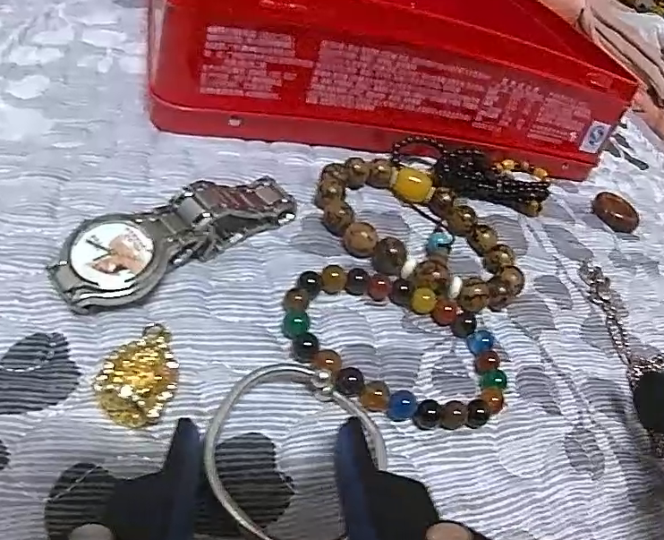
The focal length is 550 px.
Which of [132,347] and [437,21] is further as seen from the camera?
[437,21]

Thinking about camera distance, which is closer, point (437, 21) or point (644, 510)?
point (644, 510)

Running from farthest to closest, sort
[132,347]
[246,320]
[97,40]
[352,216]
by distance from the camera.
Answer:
[97,40] > [352,216] > [246,320] > [132,347]

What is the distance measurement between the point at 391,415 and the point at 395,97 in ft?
0.452

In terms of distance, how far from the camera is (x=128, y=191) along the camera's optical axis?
0.591ft

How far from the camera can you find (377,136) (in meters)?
0.237

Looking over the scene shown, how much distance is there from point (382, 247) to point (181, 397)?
3.38 inches

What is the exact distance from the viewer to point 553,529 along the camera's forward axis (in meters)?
0.134

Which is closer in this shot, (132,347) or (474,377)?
(132,347)

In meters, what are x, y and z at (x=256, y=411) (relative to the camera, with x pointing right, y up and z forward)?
(-0.019, -0.036, 0.136)

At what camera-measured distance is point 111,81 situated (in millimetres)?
229

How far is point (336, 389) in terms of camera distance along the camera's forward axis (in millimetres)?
147

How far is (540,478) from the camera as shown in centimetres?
14.6

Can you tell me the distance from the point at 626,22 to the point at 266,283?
1265 millimetres

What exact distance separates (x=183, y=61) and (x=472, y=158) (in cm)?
12.9

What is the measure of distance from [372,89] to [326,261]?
0.272 ft

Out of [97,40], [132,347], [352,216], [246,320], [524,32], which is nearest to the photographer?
[132,347]

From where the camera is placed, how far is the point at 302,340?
0.154 metres

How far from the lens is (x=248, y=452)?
4.98 inches

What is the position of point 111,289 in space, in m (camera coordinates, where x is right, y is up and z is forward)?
(-0.059, -0.005, 0.140)

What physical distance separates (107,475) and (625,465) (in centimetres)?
15.9

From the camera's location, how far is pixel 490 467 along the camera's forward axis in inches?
5.66

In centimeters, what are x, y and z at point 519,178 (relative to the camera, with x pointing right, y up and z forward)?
(9.9, 4.8, 27.5)
